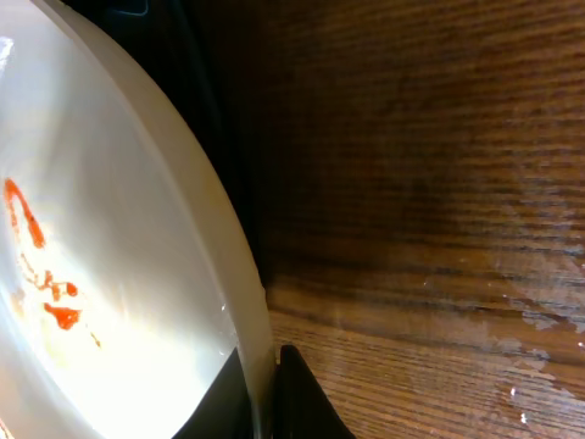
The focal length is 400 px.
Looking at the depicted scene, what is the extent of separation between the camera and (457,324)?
4.05 inches

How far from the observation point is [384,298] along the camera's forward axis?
11.0cm

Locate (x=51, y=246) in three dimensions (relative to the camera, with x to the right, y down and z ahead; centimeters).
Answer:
(-9.3, 1.1, 14.6)

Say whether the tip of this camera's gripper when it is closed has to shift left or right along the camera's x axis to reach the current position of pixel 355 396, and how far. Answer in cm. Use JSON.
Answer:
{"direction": "right", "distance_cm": 2.6}

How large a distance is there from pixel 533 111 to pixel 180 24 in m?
0.093

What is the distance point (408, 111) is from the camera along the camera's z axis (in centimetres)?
9.5

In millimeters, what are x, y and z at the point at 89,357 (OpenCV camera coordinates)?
(-79, 54, 148)

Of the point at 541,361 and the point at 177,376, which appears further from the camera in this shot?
the point at 177,376

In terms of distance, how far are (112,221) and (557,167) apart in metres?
0.119

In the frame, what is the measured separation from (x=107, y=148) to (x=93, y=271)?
47 mm

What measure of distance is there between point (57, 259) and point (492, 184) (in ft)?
0.481

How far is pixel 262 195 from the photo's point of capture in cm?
11.9

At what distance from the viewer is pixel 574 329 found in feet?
0.300

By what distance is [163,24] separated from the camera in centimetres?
11.4

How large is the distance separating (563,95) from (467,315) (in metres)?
0.053

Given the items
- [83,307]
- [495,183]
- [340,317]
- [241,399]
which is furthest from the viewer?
[83,307]

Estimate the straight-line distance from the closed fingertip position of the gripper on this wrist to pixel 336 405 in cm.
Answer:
4.5

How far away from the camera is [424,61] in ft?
0.298

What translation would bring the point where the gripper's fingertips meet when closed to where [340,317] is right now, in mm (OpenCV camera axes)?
(21, -6, 23)

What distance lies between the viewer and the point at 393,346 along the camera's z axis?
0.369ft

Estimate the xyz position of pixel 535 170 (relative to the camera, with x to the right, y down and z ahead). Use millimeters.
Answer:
(51, -10, 87)

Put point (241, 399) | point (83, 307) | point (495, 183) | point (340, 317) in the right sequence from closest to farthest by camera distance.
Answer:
point (241, 399)
point (495, 183)
point (340, 317)
point (83, 307)

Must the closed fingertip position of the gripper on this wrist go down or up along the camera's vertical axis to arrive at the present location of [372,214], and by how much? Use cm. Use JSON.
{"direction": "up", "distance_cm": 3.6}

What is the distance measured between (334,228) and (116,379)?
10.2cm

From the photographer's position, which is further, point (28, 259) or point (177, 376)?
point (28, 259)

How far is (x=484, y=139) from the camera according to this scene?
9.0 centimetres

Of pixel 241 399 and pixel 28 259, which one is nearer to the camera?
pixel 241 399
